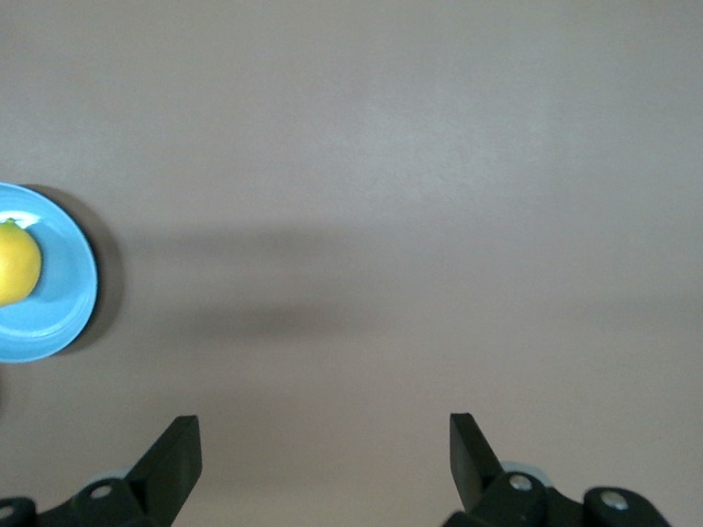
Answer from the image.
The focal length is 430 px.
- required fingertip move to reach the lemon at (20, 257): 32.9cm to the left, 3.6cm up, 27.7cm forward
